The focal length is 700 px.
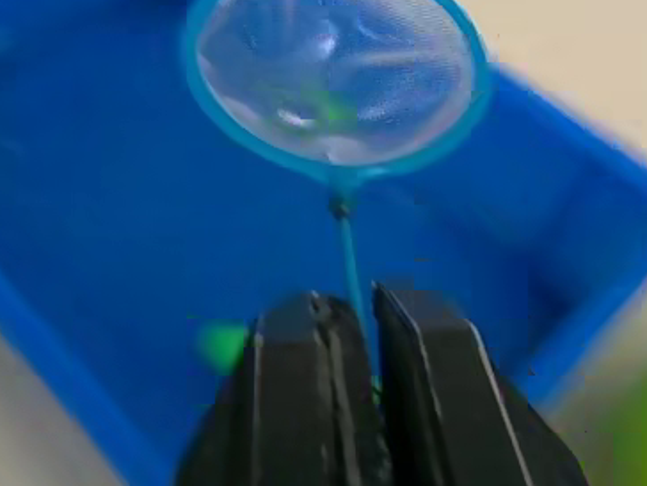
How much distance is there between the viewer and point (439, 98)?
0.588 feet

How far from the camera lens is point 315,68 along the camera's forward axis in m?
0.18

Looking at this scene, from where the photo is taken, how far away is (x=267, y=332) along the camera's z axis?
7.3cm

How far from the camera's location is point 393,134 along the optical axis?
6.92 inches

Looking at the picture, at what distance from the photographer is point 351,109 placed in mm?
178

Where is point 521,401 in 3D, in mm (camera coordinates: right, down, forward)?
(19, 15, 66)

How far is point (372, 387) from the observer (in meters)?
0.07

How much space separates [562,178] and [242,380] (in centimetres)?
23.0

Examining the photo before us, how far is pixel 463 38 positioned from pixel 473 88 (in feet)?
0.05

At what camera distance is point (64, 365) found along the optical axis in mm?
204

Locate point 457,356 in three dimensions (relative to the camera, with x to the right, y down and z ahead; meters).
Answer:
(0.013, 0.011, 0.069)

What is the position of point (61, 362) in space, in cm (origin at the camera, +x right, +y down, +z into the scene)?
(-7.9, 3.6, 20.4)

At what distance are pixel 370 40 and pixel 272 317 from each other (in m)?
0.12

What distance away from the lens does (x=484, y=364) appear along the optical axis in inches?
2.72

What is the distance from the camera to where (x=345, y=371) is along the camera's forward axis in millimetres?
69
